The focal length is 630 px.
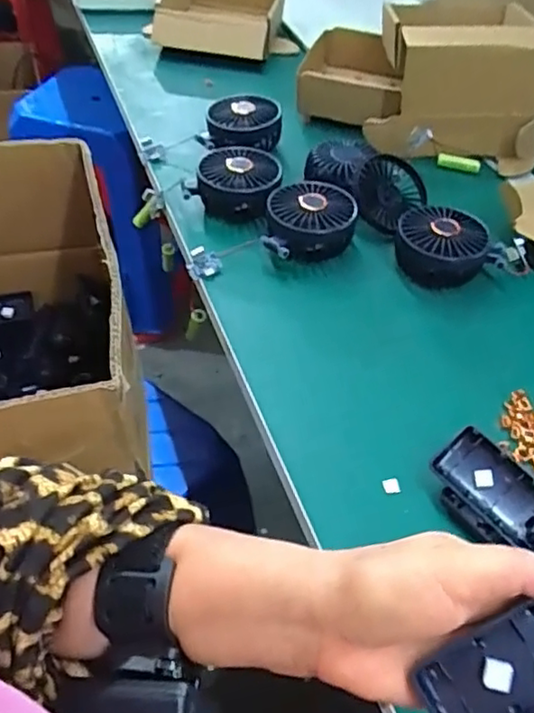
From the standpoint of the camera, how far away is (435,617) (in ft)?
0.811

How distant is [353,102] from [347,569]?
0.668m

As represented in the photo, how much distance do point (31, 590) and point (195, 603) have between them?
72 mm

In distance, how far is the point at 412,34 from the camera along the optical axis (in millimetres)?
711

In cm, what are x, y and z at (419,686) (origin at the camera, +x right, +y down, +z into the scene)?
(6.7, 14.4, 26.6)

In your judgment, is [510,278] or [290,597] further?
[510,278]

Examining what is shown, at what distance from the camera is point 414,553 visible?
0.255 metres

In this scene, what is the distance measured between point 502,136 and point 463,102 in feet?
0.207

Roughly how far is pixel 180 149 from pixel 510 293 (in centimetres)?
41.7

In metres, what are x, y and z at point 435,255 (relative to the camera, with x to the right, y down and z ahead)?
(0.154, -0.091, 0.571)

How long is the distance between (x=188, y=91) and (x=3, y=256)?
35.3 cm

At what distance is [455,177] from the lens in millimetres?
753

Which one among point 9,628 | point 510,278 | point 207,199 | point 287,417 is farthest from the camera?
point 207,199

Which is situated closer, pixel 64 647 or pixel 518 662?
pixel 518 662

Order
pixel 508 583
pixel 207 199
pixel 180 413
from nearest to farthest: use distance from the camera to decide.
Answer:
pixel 508 583, pixel 207 199, pixel 180 413

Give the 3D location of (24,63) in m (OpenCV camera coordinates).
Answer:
(-0.770, -0.931, 2.091)

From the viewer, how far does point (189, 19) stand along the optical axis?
0.961m

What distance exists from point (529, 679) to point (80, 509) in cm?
21.4

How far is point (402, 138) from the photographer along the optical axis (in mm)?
755

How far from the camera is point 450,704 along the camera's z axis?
264 mm

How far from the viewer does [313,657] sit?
26.3cm

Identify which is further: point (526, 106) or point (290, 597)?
point (526, 106)

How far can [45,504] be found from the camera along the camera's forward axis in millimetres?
298
